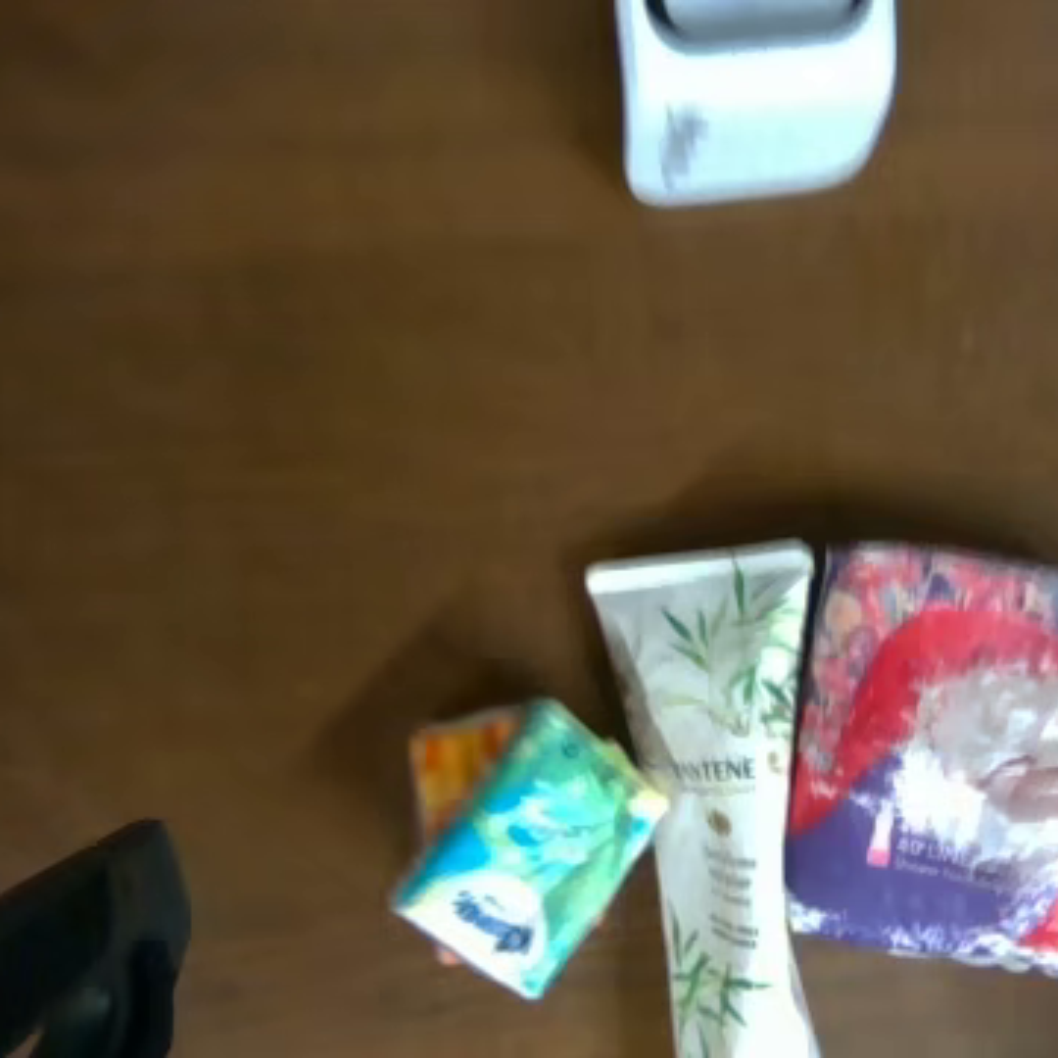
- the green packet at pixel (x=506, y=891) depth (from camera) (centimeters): 28.9
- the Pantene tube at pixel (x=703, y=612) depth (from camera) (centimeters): 32.1
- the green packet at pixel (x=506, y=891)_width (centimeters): 5.5
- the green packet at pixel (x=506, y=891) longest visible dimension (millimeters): 78
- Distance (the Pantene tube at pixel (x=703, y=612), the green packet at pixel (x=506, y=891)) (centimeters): 10.7
